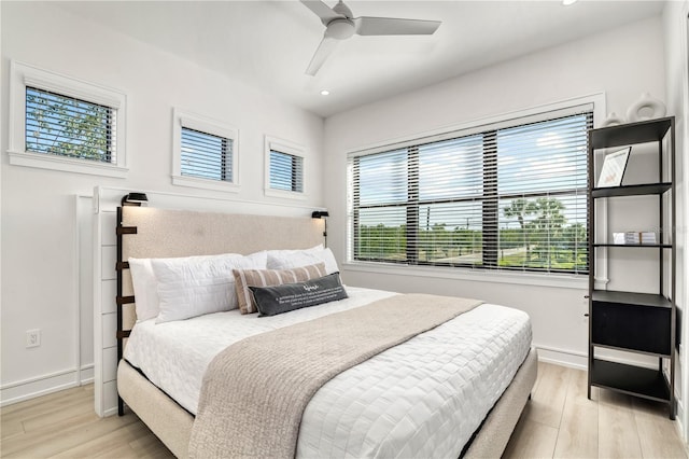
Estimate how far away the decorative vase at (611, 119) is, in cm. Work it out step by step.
Opposite edges: (602, 124), (624, 120)
Real span ≈ 16.4 cm
Span in the image = √((624 - 602)² + (124 - 120)²) = 22 px
Focal length ≈ 340 px
Depth = focal length · real span / span in the image = 340 · 16.4 / 22 = 253.5 cm
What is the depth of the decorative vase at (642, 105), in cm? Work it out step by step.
Opposite edges: (625, 112), (665, 106)
Real span ≈ 27.9 cm
Span in the image = √((665 - 625)² + (112 - 106)²) = 40 px
Depth = focal length · real span / span in the image = 340 · 27.9 / 40 = 237.2 cm
